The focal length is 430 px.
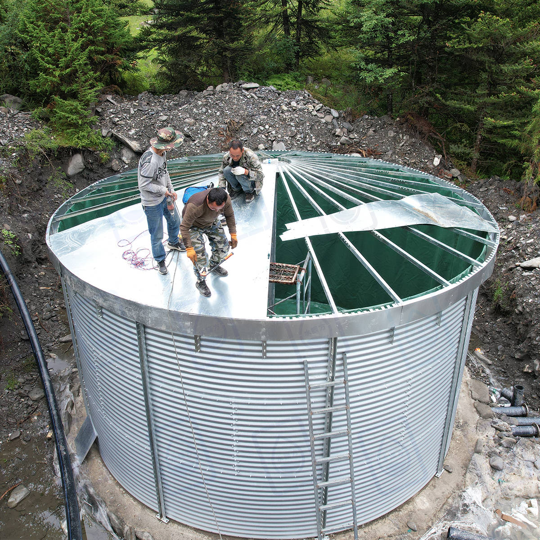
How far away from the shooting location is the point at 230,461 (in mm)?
7031

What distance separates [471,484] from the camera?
8.91 m

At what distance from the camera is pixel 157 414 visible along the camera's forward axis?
23.7 ft

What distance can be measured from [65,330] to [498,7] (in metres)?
19.7

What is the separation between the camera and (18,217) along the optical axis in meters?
15.6

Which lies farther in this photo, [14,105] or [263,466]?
[14,105]

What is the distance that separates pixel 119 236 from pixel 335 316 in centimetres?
455

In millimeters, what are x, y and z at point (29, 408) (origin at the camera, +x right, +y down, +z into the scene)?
(-6648, 3818, 11750)

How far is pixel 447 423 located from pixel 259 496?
13.5ft

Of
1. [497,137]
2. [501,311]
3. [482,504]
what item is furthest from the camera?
[497,137]

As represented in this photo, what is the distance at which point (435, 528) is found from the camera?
8117 millimetres

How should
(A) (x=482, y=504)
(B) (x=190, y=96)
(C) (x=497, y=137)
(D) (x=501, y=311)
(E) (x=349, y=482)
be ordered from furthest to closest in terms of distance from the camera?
1. (B) (x=190, y=96)
2. (C) (x=497, y=137)
3. (D) (x=501, y=311)
4. (A) (x=482, y=504)
5. (E) (x=349, y=482)

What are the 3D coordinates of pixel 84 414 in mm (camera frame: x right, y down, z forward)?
(-4498, 3506, 10320)

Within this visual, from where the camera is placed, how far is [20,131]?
17641mm

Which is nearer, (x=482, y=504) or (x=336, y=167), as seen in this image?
(x=482, y=504)

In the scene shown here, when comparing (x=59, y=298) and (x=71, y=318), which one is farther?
(x=59, y=298)

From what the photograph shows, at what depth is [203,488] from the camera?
24.4ft

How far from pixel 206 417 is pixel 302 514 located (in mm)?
2533

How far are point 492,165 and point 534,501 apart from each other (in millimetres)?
15052

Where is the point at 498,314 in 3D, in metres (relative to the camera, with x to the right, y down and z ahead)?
(7.65, 1.48, 14.27)

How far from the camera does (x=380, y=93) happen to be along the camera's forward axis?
71.5 ft

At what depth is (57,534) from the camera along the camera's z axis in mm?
9172

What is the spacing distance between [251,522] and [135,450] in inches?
97.1
